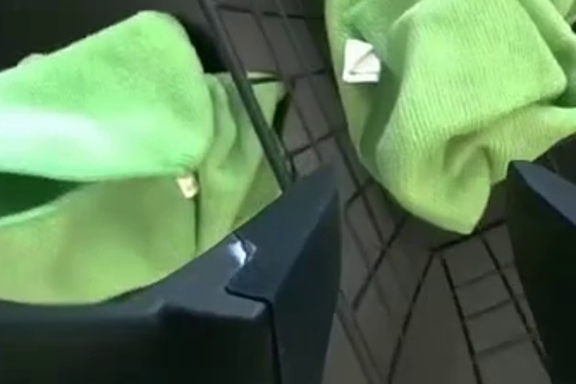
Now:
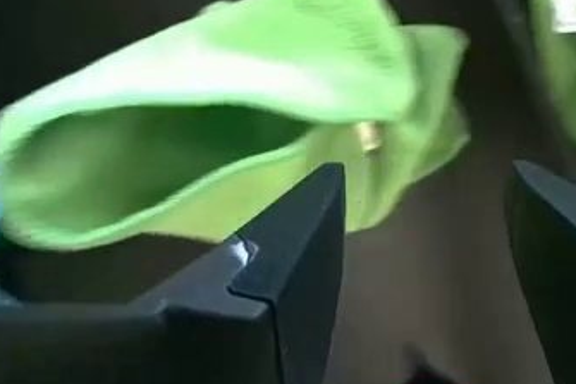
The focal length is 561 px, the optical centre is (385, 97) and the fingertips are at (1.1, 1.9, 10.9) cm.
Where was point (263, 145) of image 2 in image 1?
[21, 205]
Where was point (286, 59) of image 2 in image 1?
[87, 114]
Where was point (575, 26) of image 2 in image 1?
[363, 76]
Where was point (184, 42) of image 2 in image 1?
out of view
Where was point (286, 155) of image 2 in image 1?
[37, 215]
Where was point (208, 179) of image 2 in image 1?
out of view
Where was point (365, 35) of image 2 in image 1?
[170, 86]
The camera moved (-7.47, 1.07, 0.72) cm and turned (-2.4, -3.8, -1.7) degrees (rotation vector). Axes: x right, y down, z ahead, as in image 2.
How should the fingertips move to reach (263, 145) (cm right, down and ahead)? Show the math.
In image 1: (21, 205)
Lens distortion: small
Corrected for the turn = (21, 205) rotated by (2.4, 3.8, 1.7) degrees = (71, 167)
Parallax in x = 71 - 263 = -192 px
Pixels from centre = 71 - 385 = -314 px
Depth = (focal length · move right - pixels from centre · move ahead) / parallax = (561 · (-7.47) - (-314) · 0.72) / (-192) = (-4190.67 - (-226.08)) / (-192) = -3964.59 / (-192) = 20.6 cm
Right of the camera = (x - centre x) · depth / focal length = (263 - 385) · 20.6 / 561 = -4.5 cm
Down from the camera = (y - centre y) · depth / focal length = (145 - 97) · 20.6 / 561 = 1.8 cm
From the fingertips = (right, down, depth) - fingertips = (-4.5, 1.8, 20.6) - (1.1, 1.9, 10.9) = (-5.6, -0.1, 9.7) cm
Between the fingers? no
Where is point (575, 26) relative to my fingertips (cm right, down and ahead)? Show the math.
In image 1: (363, 76)
Lens distortion: small
Corrected for the turn = (363, 76) rotated by (2.4, 3.8, 1.7) degrees = (401, 52)
Parallax in x = 401 - 575 = -174 px
Pixels from centre = 401 - 385 = 16 px
Depth = (focal length · move right - pixels from centre · move ahead) / parallax = (561 · (-7.47) - 16 · 0.72) / (-174) = (-4190.67 - 11.52) / (-174) = -4202.19 / (-174) = 24.2 cm
Right of the camera = (x - centre x) · depth / focal length = (575 - 385) · 24.2 / 561 = 8.2 cm
Down from the camera = (y - centre y) · depth / focal length = (26 - 97) · 24.2 / 561 = -3.1 cm
From the fingertips = (right, down, depth) - fingertips = (8.2, -3.1, 24.2) - (1.1, 1.9, 10.9) = (7.1, -5.0, 13.3) cm
Between the fingers? no
